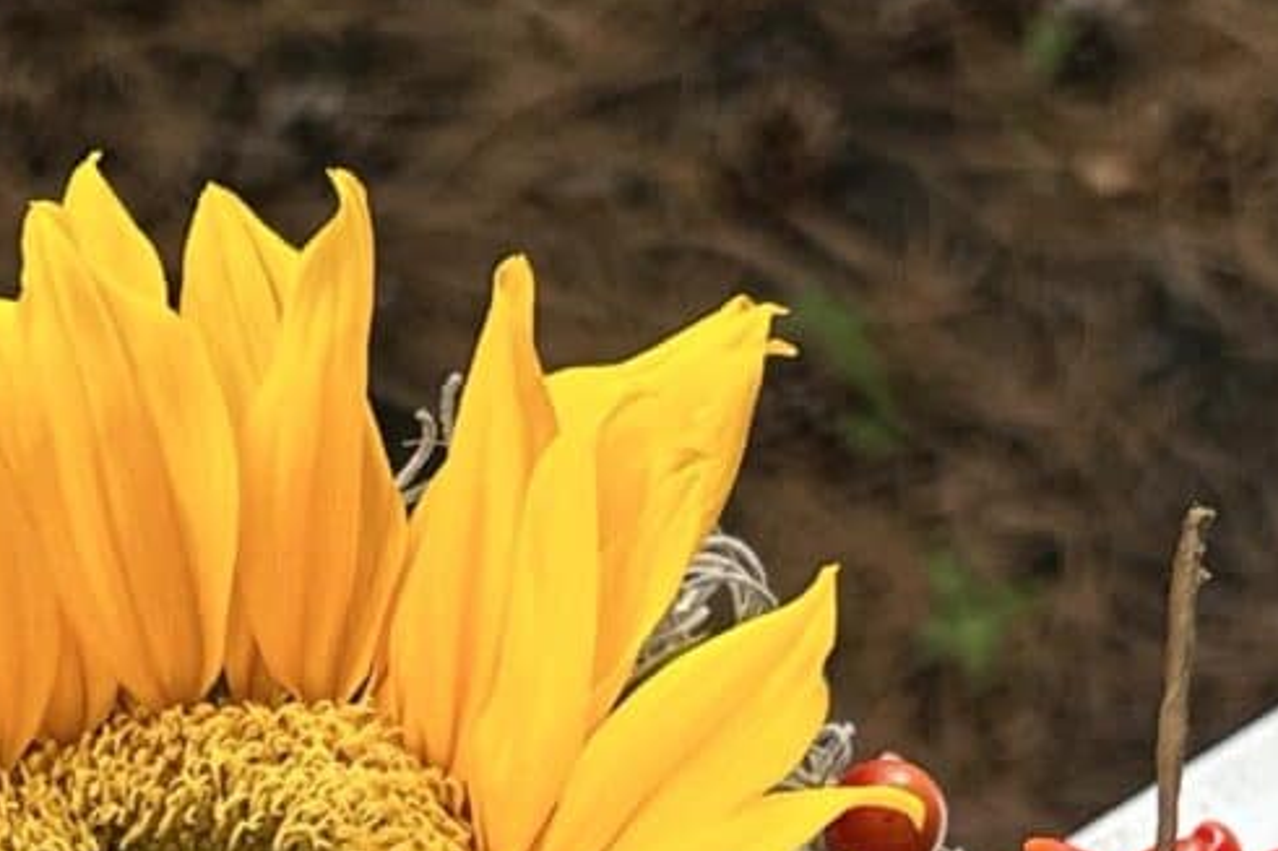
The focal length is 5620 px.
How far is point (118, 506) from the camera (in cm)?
43.7
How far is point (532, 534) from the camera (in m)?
0.429
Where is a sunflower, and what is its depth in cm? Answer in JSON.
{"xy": [160, 789], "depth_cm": 44.9}
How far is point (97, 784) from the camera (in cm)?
45.0
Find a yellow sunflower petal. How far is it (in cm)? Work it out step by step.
Pixel: (316, 480)
Opposite edges: (305, 693), (337, 170)
Span in the image = √((337 − 305)² + (693 − 170)²) = 524 px
Actual span ≈ 4.1 cm
Distance from the camera = focal length × actual span / span in the image = 5620 × 4.1 / 524 = 44.0 cm
